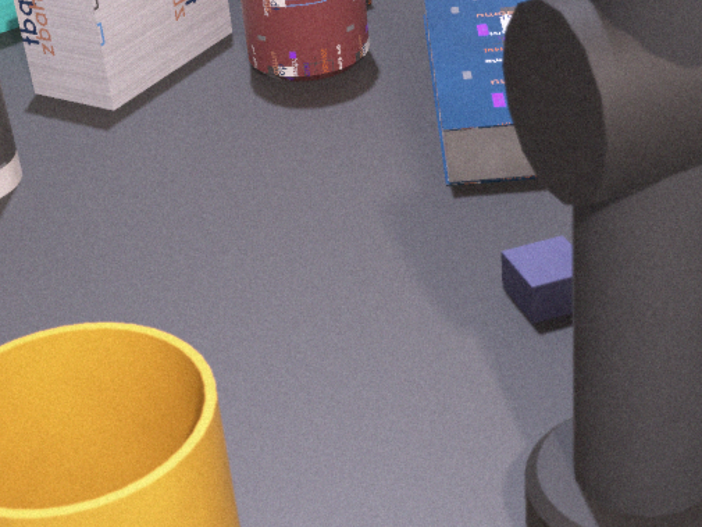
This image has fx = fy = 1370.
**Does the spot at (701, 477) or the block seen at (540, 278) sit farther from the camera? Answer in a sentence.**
Of the spot at (701, 477) and the block seen at (540, 278), the one farther from the camera is the block seen at (540, 278).

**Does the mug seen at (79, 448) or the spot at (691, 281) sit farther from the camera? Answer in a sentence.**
Of the mug seen at (79, 448) and the spot at (691, 281), the one farther from the camera is the mug seen at (79, 448).

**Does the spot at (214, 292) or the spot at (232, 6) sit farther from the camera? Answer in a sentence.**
Of the spot at (214, 292) and the spot at (232, 6), the one farther from the camera is the spot at (232, 6).

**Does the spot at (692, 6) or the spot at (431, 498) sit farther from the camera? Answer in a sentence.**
Of the spot at (692, 6) and the spot at (431, 498), the one farther from the camera is the spot at (431, 498).

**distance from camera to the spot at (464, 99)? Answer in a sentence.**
The distance from the camera to the spot at (464, 99) is 684 millimeters.

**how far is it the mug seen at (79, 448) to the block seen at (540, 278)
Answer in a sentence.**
The distance separating the mug seen at (79, 448) and the block seen at (540, 278) is roughly 214 millimeters.

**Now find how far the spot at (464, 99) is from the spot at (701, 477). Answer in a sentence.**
The real-world distance between the spot at (701, 477) and the spot at (464, 99) is approximately 303 millimeters.

